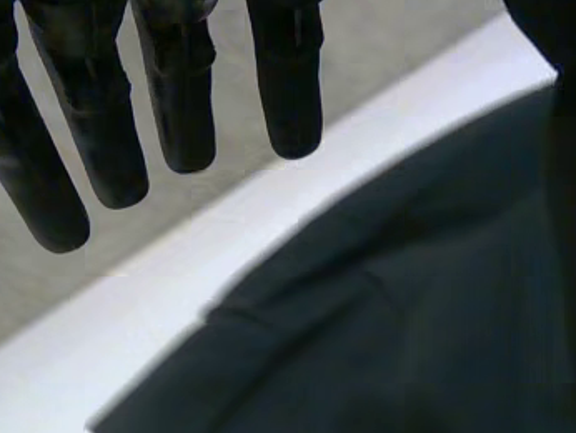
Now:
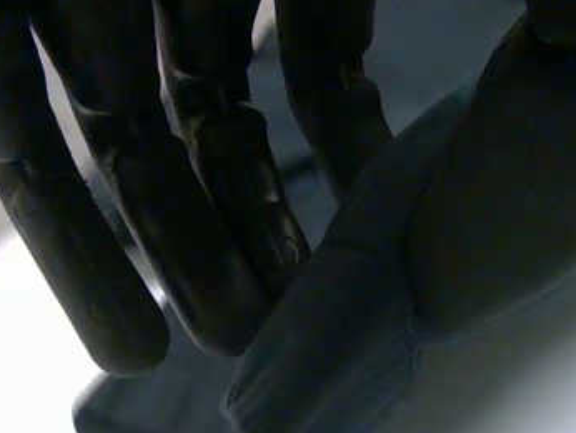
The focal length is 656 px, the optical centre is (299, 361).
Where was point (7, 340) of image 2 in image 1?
[65, 406]
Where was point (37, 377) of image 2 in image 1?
out of view
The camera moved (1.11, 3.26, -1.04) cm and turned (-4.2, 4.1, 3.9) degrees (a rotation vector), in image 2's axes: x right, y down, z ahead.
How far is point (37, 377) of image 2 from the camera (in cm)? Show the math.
Match in image 1: out of view, so can't triangulate
Depth ≈ 53.2 cm
